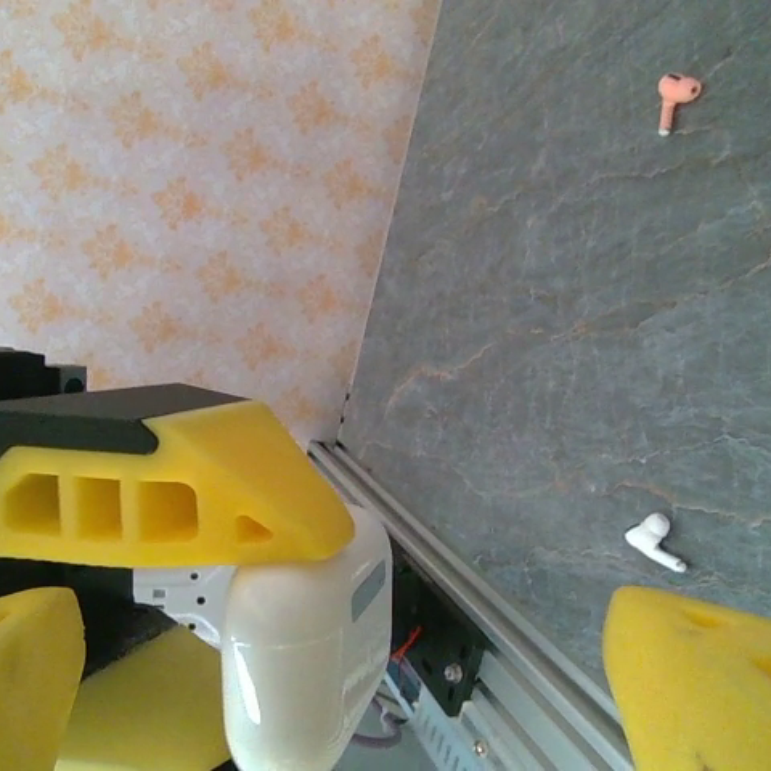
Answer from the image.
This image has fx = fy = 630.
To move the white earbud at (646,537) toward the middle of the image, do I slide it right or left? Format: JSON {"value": "left"}
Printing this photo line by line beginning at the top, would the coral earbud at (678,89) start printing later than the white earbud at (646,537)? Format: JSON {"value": "no"}
